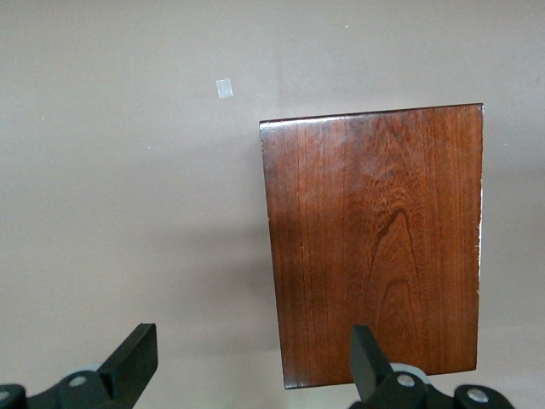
From where this photo was taken, how far away is pixel <179, 70>?
Options: 112.6 centimeters | 55.3 centimeters
55.3 centimeters
the depth at pixel <415, 74>?
Options: 105.4 centimeters | 56.6 centimeters
56.6 centimeters
Find the distance between pixel <238, 301> and pixel <477, 177>.
Options: 23.8 centimeters | 44.5 centimeters
44.5 centimeters
